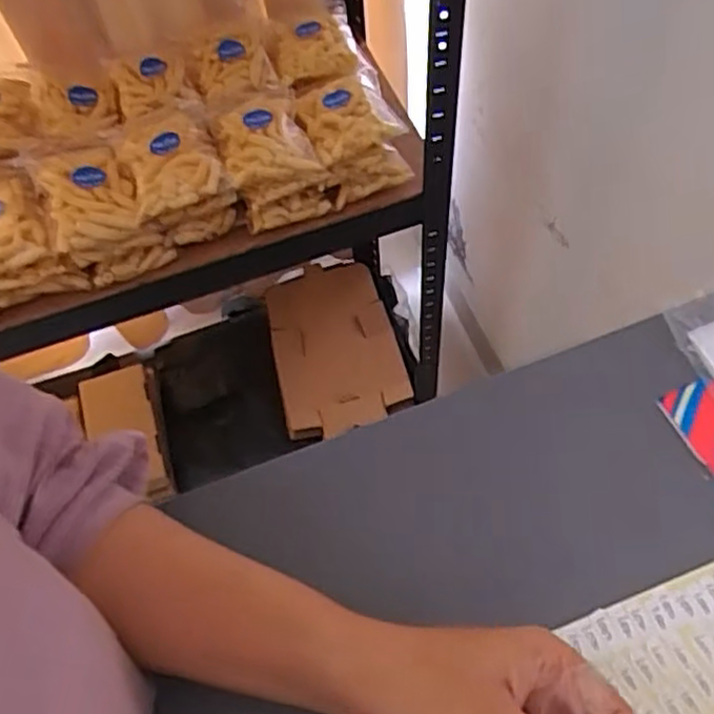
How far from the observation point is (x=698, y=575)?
363 mm

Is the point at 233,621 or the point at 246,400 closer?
the point at 233,621

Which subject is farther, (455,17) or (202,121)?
(202,121)

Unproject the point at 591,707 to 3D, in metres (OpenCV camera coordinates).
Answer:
(0.085, 0.126, 0.265)

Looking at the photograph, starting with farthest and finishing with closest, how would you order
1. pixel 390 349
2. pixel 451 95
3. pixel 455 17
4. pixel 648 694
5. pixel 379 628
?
pixel 390 349, pixel 451 95, pixel 455 17, pixel 648 694, pixel 379 628

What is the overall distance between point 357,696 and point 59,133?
0.666 m

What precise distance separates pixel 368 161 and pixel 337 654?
21.49 inches

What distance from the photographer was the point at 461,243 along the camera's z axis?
52.81 inches

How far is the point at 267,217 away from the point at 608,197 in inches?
25.05

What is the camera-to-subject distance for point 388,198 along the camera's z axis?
0.767 meters

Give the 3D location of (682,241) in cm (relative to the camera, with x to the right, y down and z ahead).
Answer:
(53.1, -18.9, 114.6)

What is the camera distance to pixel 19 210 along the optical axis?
2.223ft

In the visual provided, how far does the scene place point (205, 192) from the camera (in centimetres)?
67.2

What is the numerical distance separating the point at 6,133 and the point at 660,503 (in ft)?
2.297

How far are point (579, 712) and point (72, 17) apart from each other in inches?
33.10

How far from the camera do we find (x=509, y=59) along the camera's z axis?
2.978 ft

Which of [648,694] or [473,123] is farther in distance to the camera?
[473,123]

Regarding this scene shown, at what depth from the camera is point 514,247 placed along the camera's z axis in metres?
1.293

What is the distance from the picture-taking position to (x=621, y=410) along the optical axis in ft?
1.310

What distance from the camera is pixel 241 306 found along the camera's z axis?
1375mm

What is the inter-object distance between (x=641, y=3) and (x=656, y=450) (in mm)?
612

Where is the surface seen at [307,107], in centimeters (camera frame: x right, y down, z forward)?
(-5.2, -26.1, 74.4)

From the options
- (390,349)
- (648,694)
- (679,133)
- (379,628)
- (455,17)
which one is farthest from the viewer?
(390,349)
